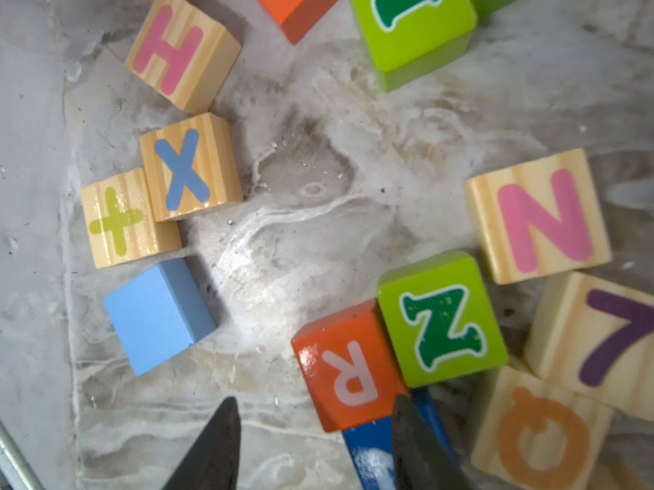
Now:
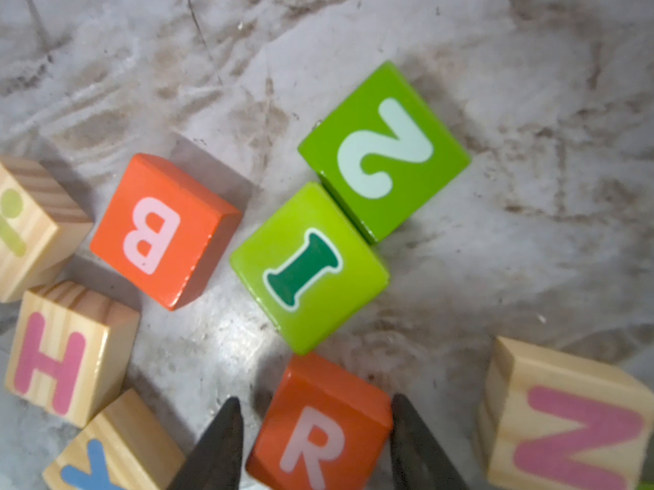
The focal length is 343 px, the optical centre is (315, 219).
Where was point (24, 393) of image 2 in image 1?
[139, 73]
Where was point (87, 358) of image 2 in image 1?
[200, 50]
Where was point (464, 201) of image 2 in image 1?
[549, 12]
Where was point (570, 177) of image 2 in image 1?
[648, 12]
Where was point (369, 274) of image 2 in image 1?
[461, 14]
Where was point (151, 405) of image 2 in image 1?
[229, 127]
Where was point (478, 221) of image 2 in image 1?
[555, 32]
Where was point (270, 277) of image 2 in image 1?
[377, 0]
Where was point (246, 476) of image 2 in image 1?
[287, 204]
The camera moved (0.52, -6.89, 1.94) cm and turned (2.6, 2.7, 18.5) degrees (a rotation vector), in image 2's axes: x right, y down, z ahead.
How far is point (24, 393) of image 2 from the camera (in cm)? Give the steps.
Match in image 1: (139, 73)
Lens distortion: small, but non-square pixels can throw off triangulation
Estimated depth ~ 10.1 cm
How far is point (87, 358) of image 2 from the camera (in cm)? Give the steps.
Match in image 1: (200, 50)
Lens distortion: small, but non-square pixels can throw off triangulation
Estimated depth ~ 9.7 cm
